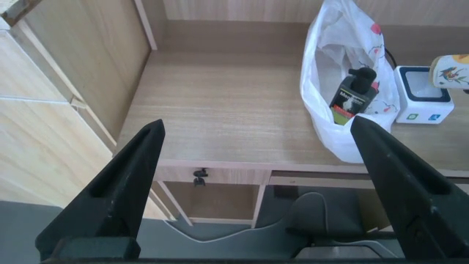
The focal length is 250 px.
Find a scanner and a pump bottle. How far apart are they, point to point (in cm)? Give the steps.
Scanner: at (420, 106), depth ≈ 46.9 cm
Pump bottle: at (352, 92), depth ≈ 43.1 cm
Offset across the image ≈ 15.3 cm
Depth offset = 46.9 − 43.1 = 3.8 cm
Distance = √(offset across the image² + depth offset²) = √(15.3² + 3.8²) = 15.8 cm
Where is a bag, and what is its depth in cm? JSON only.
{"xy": [327, 116], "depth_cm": 38.3}
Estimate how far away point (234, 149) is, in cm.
47.4
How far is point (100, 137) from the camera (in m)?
0.493
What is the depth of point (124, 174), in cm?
9.1
